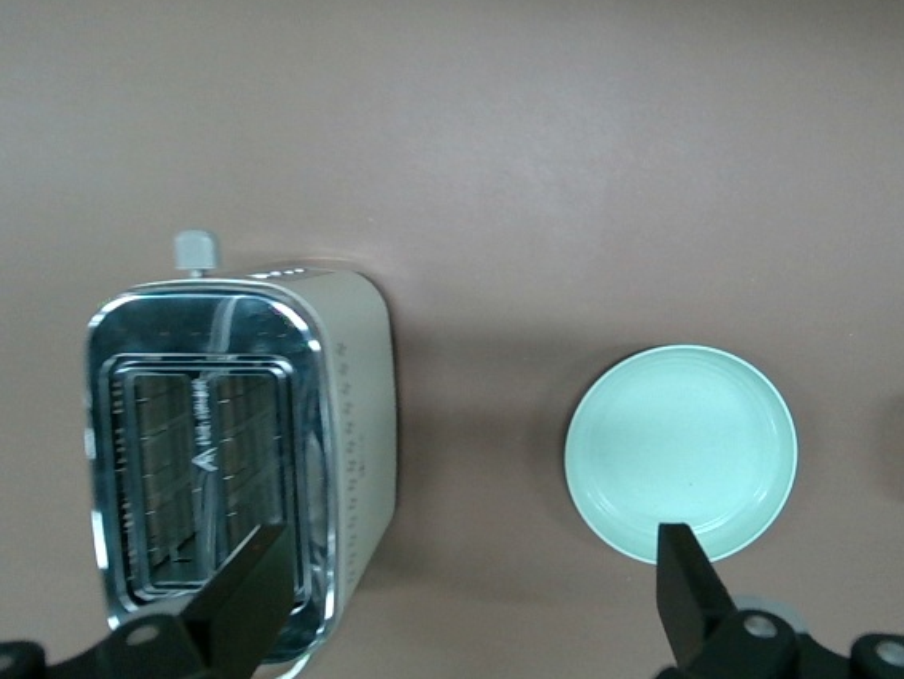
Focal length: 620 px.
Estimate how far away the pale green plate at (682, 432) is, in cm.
53.4
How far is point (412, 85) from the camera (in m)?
0.526
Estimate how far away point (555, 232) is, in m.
0.536
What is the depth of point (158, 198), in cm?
54.5
